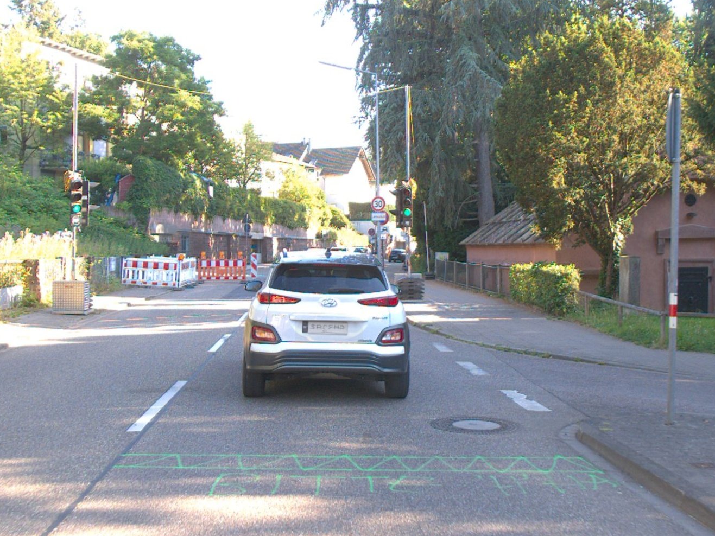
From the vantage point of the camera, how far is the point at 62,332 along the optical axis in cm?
1789

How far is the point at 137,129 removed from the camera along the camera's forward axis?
186 ft

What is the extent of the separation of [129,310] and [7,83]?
37096 millimetres

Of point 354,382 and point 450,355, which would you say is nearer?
point 354,382

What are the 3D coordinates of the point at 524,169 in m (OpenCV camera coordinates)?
(3.98, -2.23, 20.81)

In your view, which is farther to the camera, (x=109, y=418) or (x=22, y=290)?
(x=22, y=290)

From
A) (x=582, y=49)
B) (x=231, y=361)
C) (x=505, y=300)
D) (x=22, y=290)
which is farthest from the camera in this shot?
(x=505, y=300)

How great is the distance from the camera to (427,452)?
6.98 metres

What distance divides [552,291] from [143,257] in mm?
23287

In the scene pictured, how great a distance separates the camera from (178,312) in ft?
73.4

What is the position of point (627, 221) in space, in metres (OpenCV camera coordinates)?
(6.80, -1.11, 22.08)

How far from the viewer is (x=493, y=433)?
7761 mm

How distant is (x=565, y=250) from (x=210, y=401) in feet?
59.2

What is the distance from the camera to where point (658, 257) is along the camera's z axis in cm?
2622

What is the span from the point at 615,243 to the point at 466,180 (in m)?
24.0

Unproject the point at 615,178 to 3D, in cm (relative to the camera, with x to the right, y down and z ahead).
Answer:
(643, -212, 2182)

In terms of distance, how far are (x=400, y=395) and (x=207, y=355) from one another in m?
5.04

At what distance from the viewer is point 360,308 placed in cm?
873

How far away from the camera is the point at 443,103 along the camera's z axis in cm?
3936

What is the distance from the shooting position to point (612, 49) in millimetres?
20794

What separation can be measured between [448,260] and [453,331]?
1984 cm

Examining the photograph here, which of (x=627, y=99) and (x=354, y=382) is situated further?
(x=627, y=99)

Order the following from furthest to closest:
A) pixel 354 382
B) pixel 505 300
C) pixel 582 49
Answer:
1. pixel 505 300
2. pixel 582 49
3. pixel 354 382
